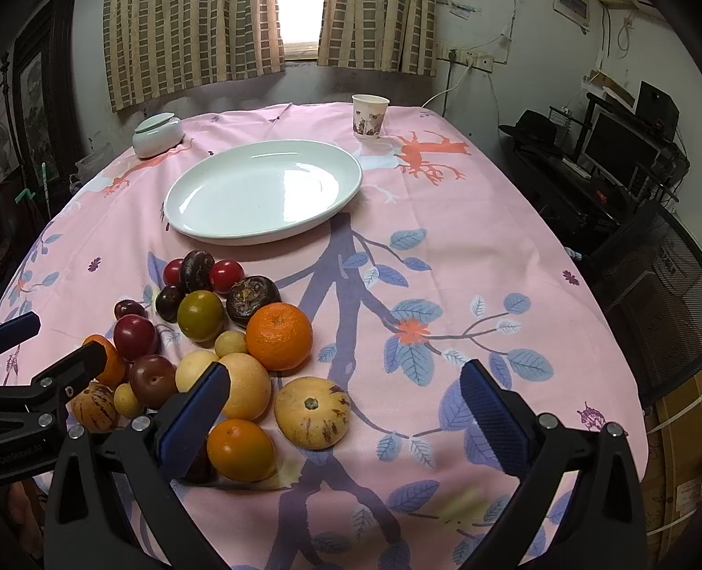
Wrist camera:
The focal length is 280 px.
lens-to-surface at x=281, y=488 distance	0.125 metres
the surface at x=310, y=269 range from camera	0.254 metres
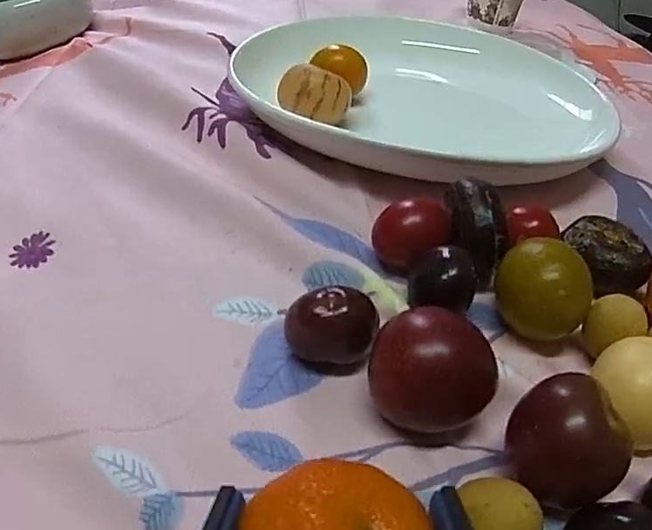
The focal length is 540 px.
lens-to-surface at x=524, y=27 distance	0.550 metres
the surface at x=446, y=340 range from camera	0.154 metres
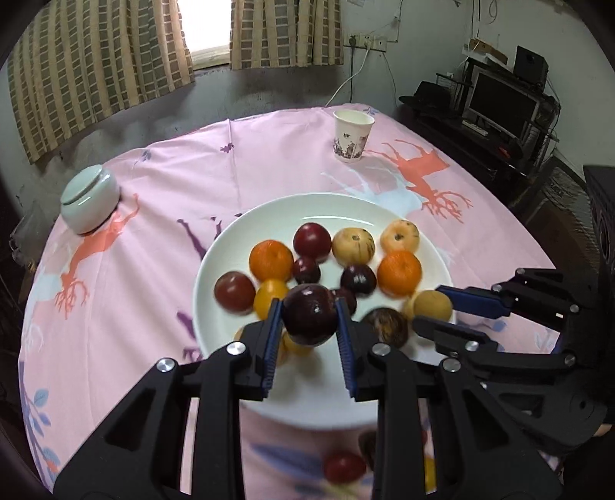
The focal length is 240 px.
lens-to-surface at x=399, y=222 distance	0.245 metres
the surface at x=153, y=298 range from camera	0.218 metres
